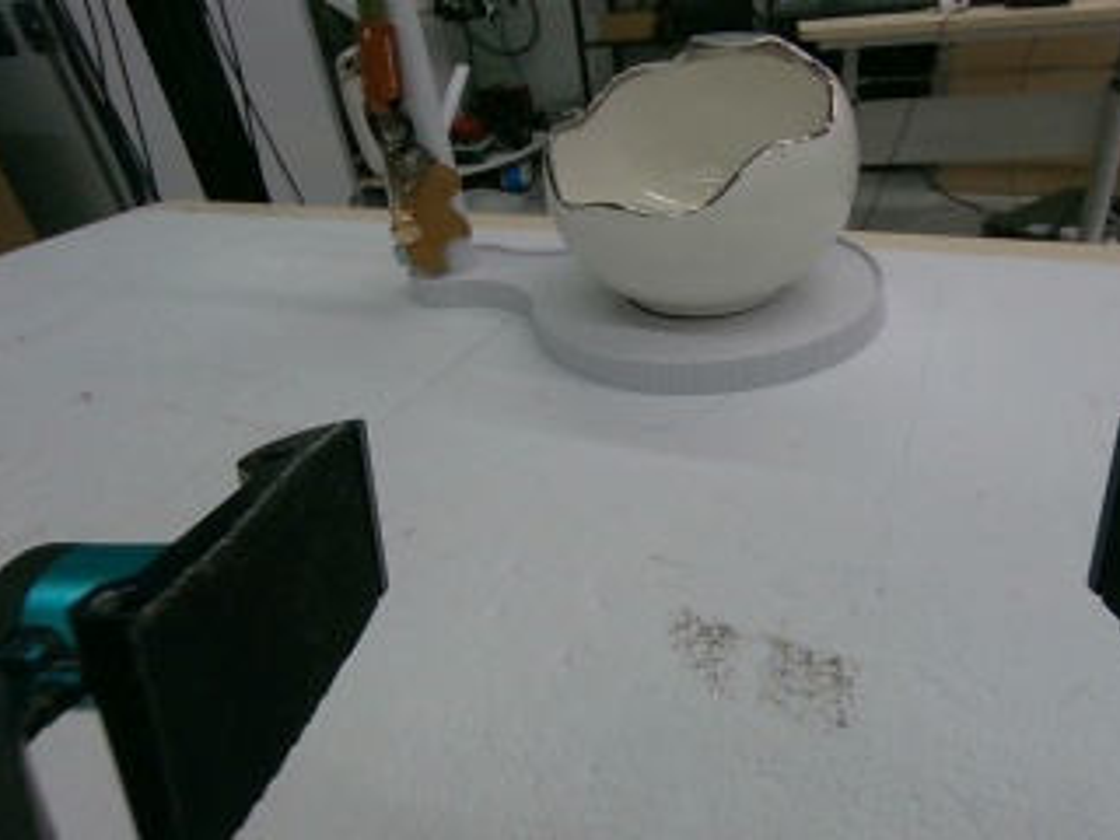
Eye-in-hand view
the bowl at <701, 166> physical width: 4.8 inches
